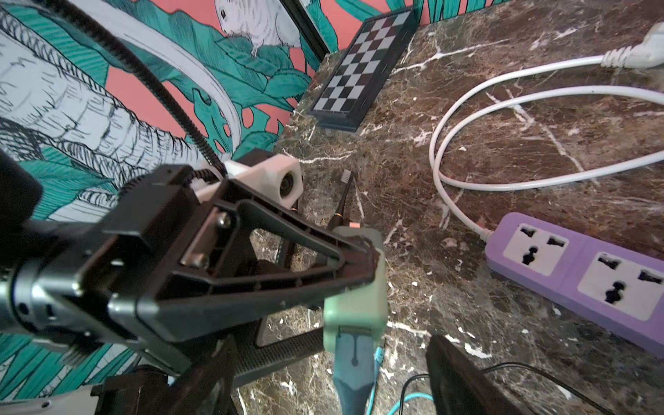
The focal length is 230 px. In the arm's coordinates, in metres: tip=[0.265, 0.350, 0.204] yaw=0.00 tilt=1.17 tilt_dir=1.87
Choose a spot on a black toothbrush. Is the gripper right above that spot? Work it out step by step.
Black toothbrush: at (343, 195)
Spot straight below the gripper: (335, 347)
Gap right in the picture ~ -0.087 m (measured in the arm's xy plane; from this camera angle, the point appears right of the landing spot)
Gap up in the picture ~ 0.222 m
Picture right, in the arm's axes = (cos(yaw), sin(yaw)) = (cos(0.00), sin(0.00)) = (1.000, 0.000)
Picture up, in the arm's axes = (-sin(yaw), cos(yaw)) = (0.000, 1.000)
Move = gap right * picture right + gap up * picture up = -0.087 * (1.000, 0.000) + 0.222 * (0.000, 1.000) = (-0.087, 0.222) m
Target = tip + move = (0.265, 0.350) + (-0.087, 0.222) = (0.178, 0.572) m
Distance to move = sqrt((-0.087)**2 + 0.222**2) = 0.238 m
Lined up (within 0.02 m)? 0.238 >= 0.02, so no
